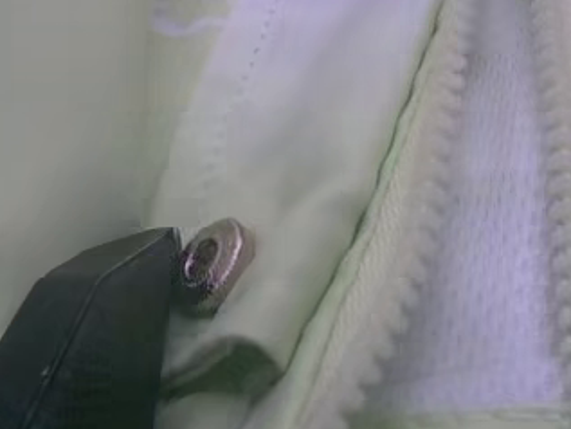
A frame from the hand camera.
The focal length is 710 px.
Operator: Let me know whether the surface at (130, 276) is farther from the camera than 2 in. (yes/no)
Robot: yes
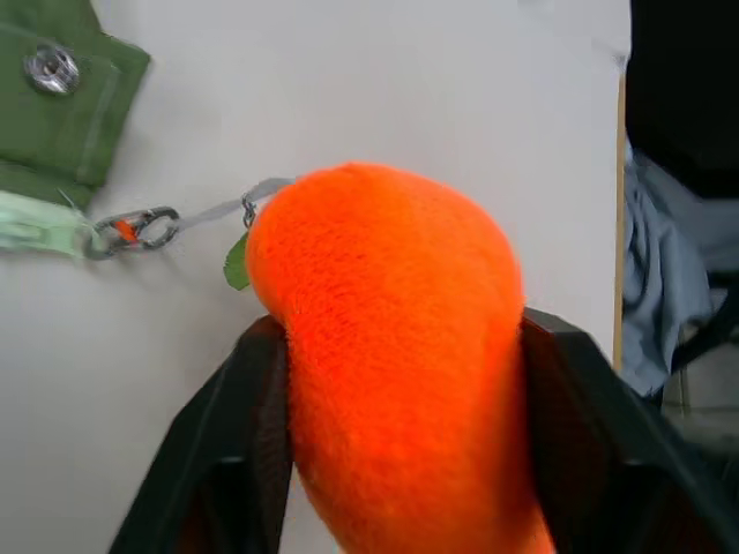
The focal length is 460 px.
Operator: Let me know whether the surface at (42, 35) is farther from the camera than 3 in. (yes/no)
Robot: yes
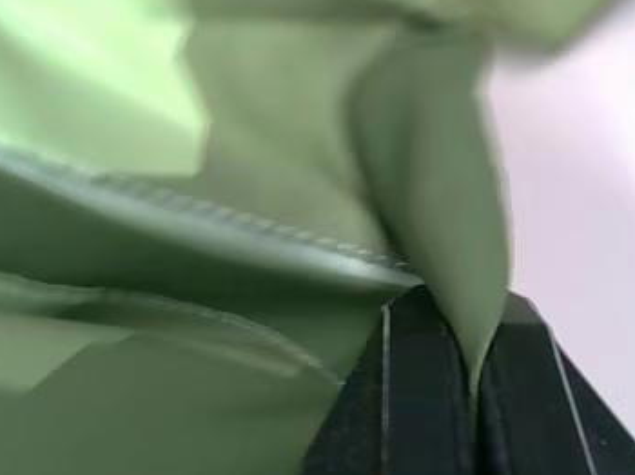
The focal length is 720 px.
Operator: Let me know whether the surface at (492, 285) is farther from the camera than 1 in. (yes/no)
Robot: yes
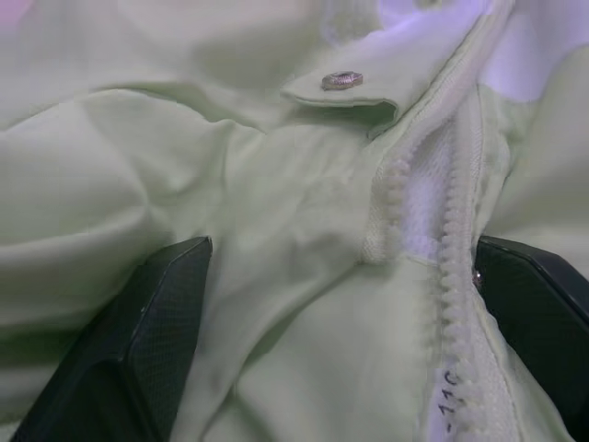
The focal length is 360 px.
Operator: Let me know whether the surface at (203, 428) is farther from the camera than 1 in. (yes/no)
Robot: yes
